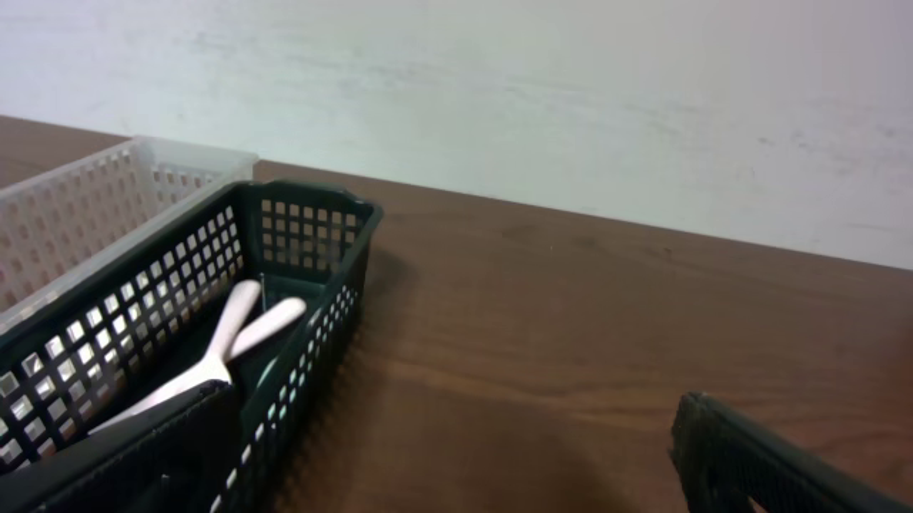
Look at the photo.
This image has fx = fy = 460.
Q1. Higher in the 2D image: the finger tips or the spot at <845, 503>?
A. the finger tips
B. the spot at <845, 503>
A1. A.

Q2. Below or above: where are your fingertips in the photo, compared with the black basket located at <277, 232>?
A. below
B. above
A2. A.

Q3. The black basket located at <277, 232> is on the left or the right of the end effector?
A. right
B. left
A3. B.

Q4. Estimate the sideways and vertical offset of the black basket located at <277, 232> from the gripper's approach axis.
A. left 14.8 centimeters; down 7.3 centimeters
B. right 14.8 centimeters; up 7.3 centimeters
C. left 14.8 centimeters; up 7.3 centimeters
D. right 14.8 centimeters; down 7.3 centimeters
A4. A.

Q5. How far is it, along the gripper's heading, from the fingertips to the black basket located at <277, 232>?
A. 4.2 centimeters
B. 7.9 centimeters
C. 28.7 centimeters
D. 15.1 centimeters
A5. C.

